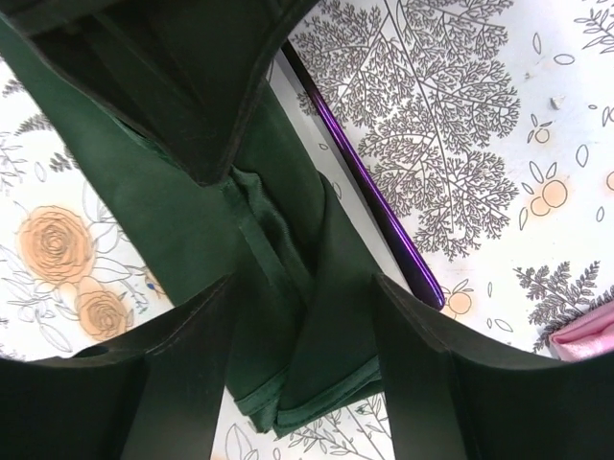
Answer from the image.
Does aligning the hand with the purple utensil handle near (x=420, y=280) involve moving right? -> Yes.
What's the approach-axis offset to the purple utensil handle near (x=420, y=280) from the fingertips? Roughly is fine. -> 1 centimeter.
